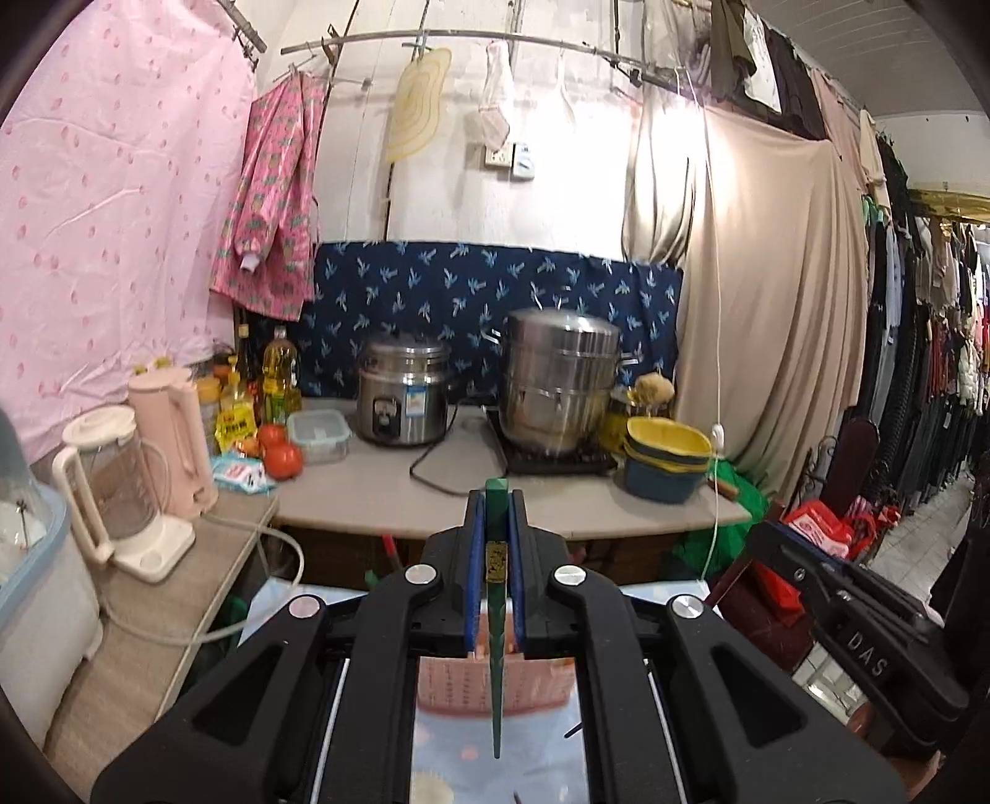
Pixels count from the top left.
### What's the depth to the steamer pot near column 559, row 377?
It's about 823 mm away.

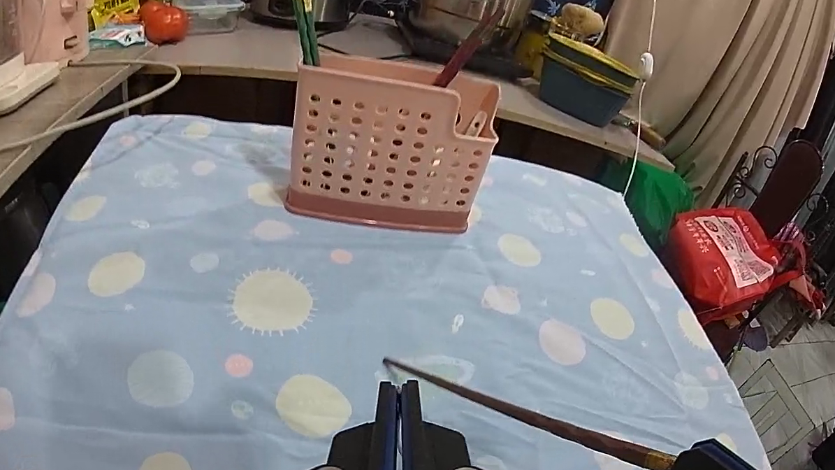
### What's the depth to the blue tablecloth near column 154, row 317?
It's about 282 mm away.

